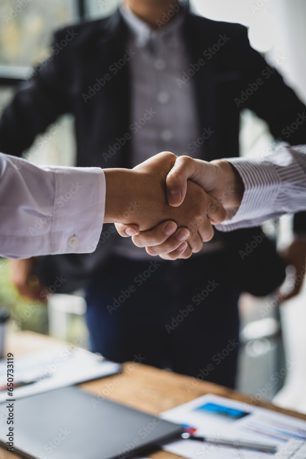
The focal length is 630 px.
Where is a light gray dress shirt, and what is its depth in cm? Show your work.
Location: (158, 99)
Edges: (149, 259), (178, 13)
Span in the image = sqrt((178 - 149)**2 + (259 - 13)**2) = 248 px
True span ~ 59.3 cm
Depth = focal length * true span / span in the image = 630 * 59.3 / 248 = 150.6 cm
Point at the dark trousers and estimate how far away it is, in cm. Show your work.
Location: (167, 316)
Edges: (86, 292), (237, 336)
Span in the image = sqrt((237 - 86)**2 + (336 - 292)**2) = 157 px
True span ~ 39.5 cm
Depth = focal length * true span / span in the image = 630 * 39.5 / 157 = 158.5 cm
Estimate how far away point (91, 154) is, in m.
1.486
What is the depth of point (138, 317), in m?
1.580
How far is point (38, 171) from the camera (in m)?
1.028
